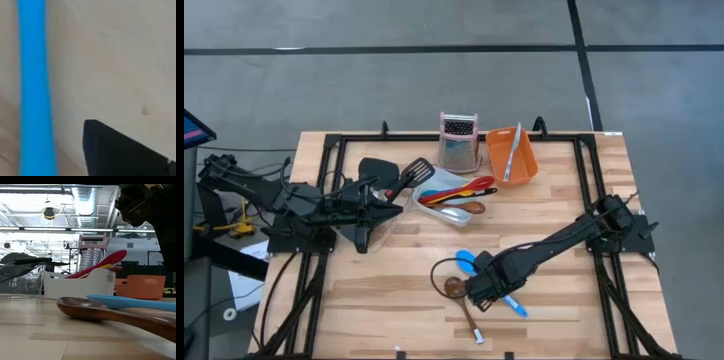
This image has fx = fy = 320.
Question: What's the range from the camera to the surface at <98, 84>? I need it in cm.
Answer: 16.6

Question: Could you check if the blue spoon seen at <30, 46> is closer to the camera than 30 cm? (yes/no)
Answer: Yes

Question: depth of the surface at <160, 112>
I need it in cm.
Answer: 17.8

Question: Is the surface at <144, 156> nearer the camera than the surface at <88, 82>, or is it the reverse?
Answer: surface at <144, 156>

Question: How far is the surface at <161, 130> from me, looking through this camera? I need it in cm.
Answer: 18.2

